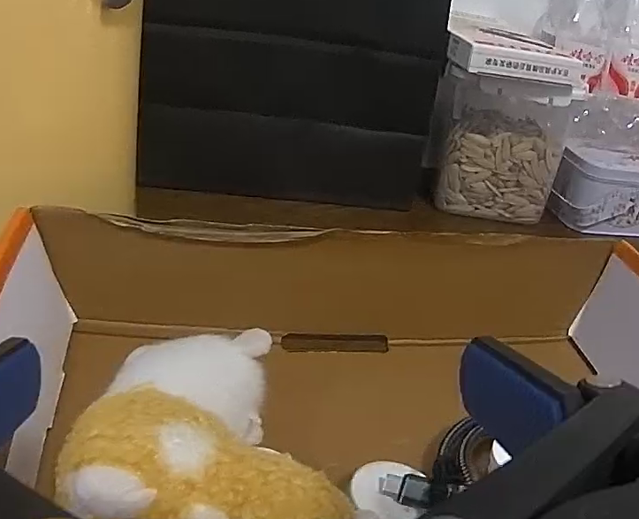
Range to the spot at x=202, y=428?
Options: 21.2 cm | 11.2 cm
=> 21.2 cm
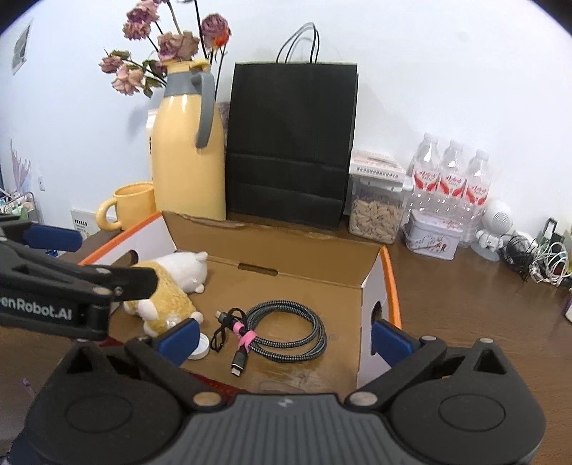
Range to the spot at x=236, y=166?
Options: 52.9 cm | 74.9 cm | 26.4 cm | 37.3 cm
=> 52.9 cm
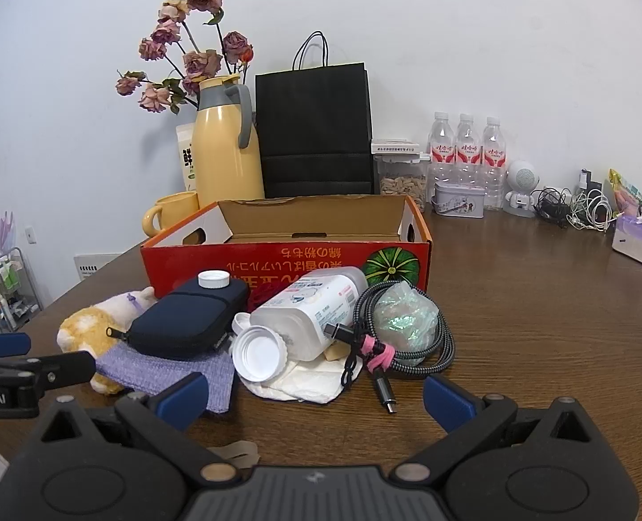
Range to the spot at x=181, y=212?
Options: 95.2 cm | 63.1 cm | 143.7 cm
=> 63.1 cm
